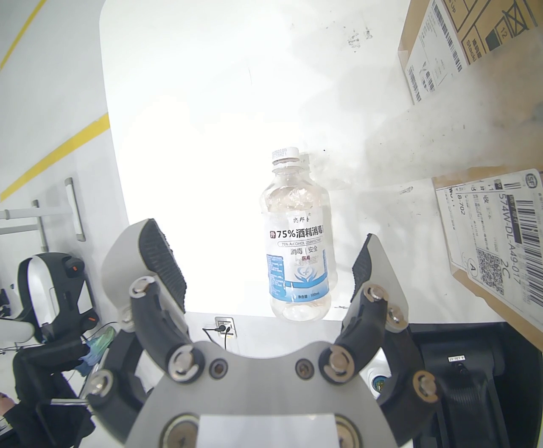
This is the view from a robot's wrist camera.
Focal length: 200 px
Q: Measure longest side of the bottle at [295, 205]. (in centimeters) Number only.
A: 17.3
